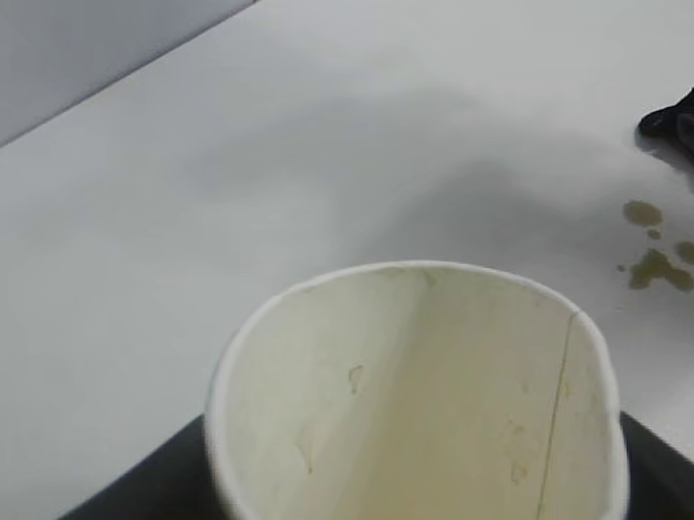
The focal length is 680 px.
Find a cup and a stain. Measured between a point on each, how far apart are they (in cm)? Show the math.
Cup: pixel (416, 441), depth ≈ 15.6 cm
Stain: pixel (653, 267), depth ≈ 28.6 cm
Offset in the image plane ≈ 10.9 cm
Depth offset = 28.6 - 15.6 = 13.0 cm
Total distance = √(offset in the image plane² + depth offset²) = √(10.9² + 13.0²) = 17.0 cm
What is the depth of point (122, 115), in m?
0.345
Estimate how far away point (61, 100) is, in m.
0.344
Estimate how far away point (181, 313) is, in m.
0.270
